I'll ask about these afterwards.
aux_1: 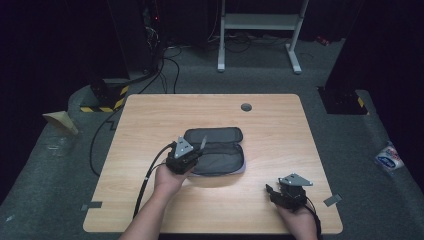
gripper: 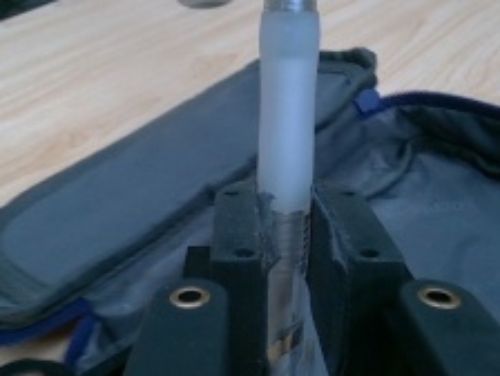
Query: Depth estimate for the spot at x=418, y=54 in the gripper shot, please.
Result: 335mm
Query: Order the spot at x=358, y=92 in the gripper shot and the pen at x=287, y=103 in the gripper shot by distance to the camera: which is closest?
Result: the pen at x=287, y=103 in the gripper shot
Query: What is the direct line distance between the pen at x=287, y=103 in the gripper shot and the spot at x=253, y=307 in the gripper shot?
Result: 42mm
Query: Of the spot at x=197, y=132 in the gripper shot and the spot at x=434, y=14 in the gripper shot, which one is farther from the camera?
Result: the spot at x=434, y=14 in the gripper shot
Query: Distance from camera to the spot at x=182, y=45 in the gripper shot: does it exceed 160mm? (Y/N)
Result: Y
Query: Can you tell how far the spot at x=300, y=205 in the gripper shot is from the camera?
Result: 102mm
